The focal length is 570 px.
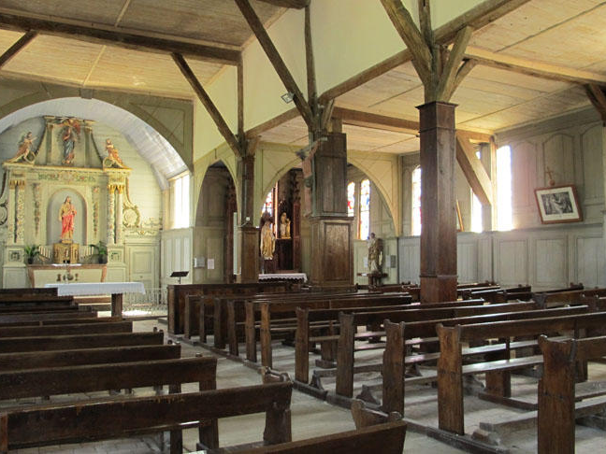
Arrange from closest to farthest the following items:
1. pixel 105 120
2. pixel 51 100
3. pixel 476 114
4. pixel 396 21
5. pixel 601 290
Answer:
pixel 396 21 → pixel 601 290 → pixel 476 114 → pixel 51 100 → pixel 105 120

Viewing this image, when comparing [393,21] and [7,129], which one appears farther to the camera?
[7,129]

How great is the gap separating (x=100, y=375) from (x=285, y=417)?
1.06m

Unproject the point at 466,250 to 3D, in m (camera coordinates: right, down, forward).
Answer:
(3.78, 0.55, 13.31)

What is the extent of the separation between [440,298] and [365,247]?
10306mm

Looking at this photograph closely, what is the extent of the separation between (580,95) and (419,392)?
23.2 ft

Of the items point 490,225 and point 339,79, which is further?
point 490,225

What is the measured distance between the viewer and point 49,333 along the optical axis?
466 cm

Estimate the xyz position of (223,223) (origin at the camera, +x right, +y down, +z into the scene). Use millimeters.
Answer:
(-2365, -96, 16731)

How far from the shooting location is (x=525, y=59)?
822 cm

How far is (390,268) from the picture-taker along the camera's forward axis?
15905 millimetres

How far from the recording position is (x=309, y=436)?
419cm

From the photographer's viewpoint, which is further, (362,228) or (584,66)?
(362,228)

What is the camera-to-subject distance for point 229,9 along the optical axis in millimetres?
11202

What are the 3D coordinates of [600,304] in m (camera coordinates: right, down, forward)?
(3.43, 0.89, 6.65)

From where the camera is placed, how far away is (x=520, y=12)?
6.68 m

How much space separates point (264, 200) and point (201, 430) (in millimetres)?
11022

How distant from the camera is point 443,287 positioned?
270 inches

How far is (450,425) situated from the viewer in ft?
13.4

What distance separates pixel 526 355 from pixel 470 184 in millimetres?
6055

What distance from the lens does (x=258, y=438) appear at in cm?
425

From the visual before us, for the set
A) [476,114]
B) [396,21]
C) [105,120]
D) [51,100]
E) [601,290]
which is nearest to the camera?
[396,21]

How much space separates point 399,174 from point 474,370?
11772 millimetres
